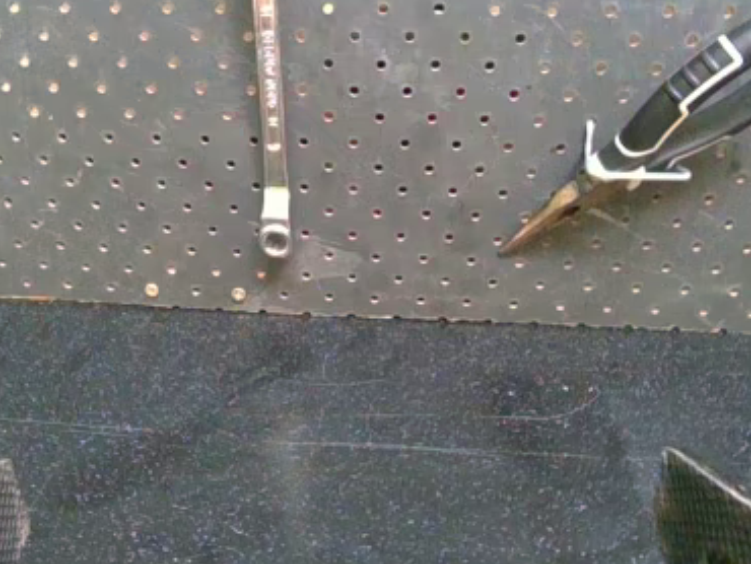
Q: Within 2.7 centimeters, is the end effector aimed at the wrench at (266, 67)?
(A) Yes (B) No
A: B
